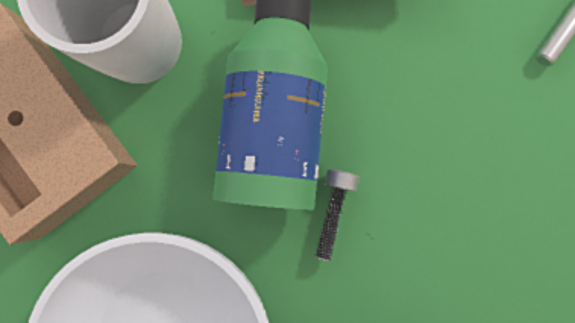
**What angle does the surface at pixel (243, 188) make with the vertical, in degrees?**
70°

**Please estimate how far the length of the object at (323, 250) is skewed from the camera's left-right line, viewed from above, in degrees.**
76°

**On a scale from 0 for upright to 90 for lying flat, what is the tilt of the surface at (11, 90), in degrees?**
90°

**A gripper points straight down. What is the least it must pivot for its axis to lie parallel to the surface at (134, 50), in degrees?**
1°

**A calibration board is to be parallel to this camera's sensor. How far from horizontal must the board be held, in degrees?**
3°

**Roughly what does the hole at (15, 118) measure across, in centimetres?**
0.8 centimeters

